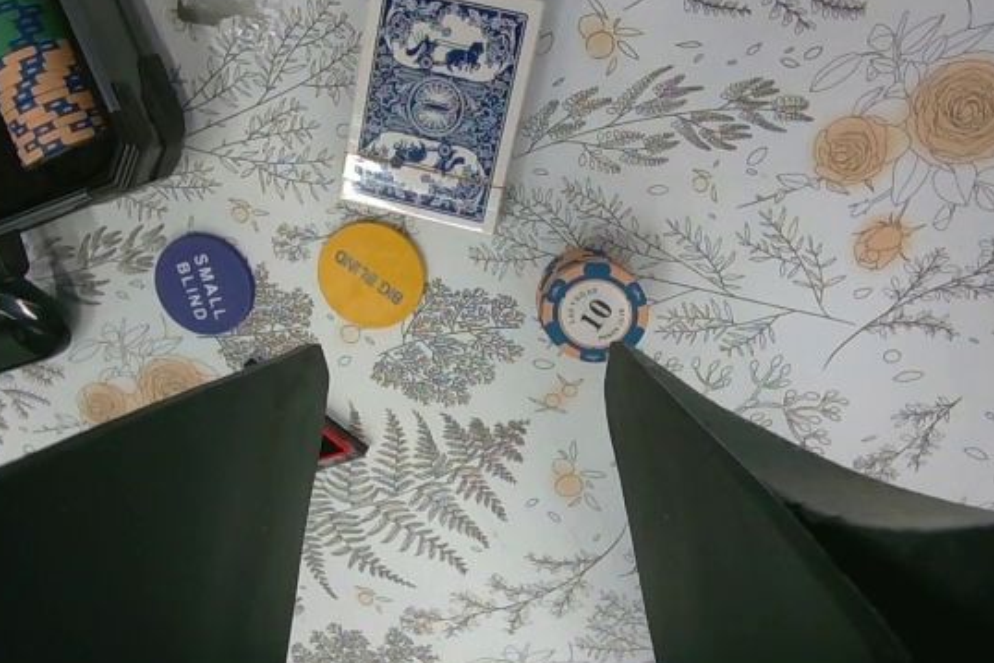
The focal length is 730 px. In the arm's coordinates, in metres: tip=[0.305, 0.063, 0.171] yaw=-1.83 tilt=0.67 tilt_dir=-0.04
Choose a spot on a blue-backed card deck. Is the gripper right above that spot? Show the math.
Blue-backed card deck: pixel (446, 45)
Spot straight below the gripper: (530, 230)
Gap right in the picture: about -0.030 m
Gap up in the picture: about 0.074 m
Picture right, in the arm's axes = (cos(yaw), sin(yaw)) = (cos(-1.83), sin(-1.83)) = (-0.256, -0.967)
Picture up, in the arm's axes = (-sin(yaw), cos(yaw)) = (0.967, -0.256)
Move = gap right * picture right + gap up * picture up = -0.030 * (-0.256, -0.967) + 0.074 * (0.967, -0.256) = (0.079, 0.010) m
Target = tip + move = (0.305, 0.063) + (0.079, 0.010) = (0.384, 0.073) m
Length of the move = sqrt(0.079^2 + 0.010^2) = 0.080 m
Lined up (within 0.02 m)? 0.080 >= 0.02, so no
